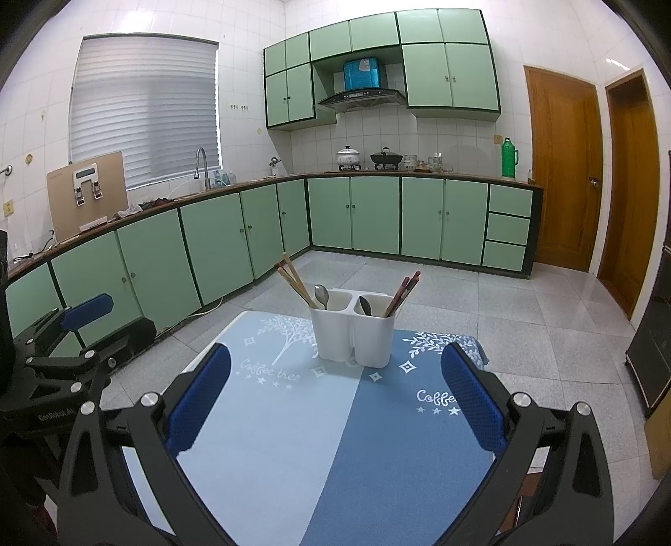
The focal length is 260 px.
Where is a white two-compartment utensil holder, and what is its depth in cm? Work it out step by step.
Pixel: (343, 329)
Edges: (312, 322), (392, 332)
Span in the image = √((392 − 312)² + (332 − 322)²) = 81 px
Physical span ≈ 14.2 cm
Distance from the camera = focal length × physical span / span in the image = 260 × 14.2 / 81 = 45.6 cm
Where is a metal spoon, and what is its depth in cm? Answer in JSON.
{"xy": [320, 290], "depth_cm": 48.4}
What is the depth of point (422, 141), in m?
2.222
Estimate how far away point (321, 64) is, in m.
1.983
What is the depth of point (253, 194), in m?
1.828
